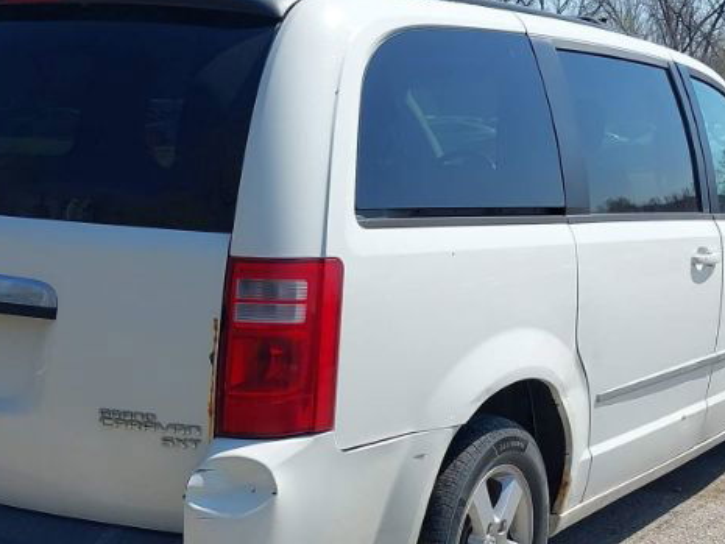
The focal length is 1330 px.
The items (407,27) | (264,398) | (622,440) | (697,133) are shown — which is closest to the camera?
(264,398)

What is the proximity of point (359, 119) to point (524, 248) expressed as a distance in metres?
0.75

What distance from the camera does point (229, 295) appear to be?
3149 millimetres

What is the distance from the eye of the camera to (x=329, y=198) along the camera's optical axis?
3.28 m

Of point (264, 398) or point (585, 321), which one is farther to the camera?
point (585, 321)

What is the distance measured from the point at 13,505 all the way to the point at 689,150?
309 cm

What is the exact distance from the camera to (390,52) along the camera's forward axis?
3.67m

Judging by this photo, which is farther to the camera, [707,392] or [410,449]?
[707,392]

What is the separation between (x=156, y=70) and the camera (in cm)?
342

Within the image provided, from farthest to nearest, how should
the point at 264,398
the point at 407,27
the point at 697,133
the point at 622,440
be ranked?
1. the point at 697,133
2. the point at 622,440
3. the point at 407,27
4. the point at 264,398

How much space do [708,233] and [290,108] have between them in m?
2.43

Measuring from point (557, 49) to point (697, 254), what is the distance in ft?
3.42

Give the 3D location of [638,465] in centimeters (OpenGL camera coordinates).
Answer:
(99, -70, -474)

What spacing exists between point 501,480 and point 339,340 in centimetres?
95

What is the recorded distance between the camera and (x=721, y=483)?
6.02 m

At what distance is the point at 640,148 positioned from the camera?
4873mm

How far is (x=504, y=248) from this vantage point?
383cm

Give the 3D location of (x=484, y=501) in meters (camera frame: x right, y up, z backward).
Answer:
(0.35, -0.66, -3.82)

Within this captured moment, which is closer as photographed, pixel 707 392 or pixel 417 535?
pixel 417 535

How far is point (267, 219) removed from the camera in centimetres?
317

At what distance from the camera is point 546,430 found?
166 inches

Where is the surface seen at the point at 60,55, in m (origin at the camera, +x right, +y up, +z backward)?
(-0.80, 0.57, -3.56)

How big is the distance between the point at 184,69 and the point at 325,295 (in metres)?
0.70
